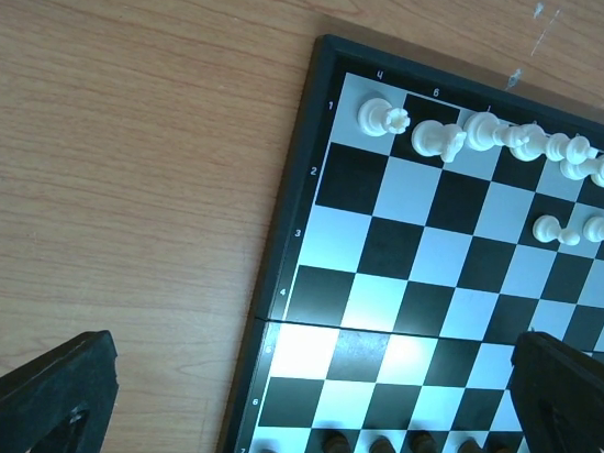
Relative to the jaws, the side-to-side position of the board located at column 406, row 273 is 5.1 cm to the right.
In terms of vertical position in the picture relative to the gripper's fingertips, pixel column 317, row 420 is further down.
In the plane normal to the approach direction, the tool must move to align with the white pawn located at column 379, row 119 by 2.9 cm to the right and 2.4 cm up.
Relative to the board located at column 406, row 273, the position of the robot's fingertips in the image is lower.
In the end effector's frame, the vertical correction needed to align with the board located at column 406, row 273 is 6.1 cm down.
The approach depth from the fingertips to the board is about 12.5 cm.
